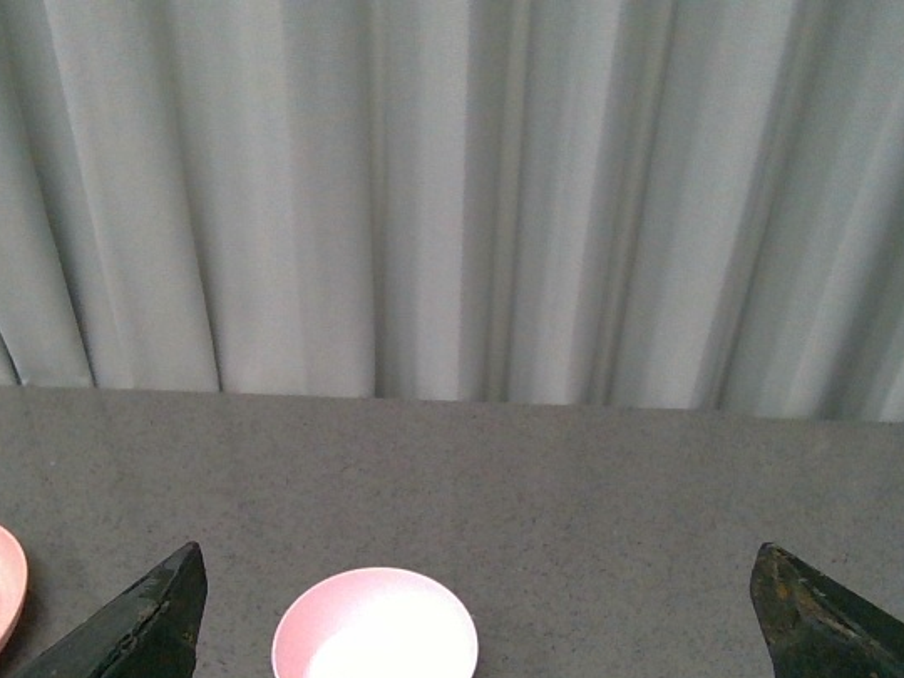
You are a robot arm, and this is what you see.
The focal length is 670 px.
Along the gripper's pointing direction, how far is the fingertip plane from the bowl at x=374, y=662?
8.6 in
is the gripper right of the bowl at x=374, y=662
yes
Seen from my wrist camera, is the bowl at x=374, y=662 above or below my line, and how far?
11.4 in down
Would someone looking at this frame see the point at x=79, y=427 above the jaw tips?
yes
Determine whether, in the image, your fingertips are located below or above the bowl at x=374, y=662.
above
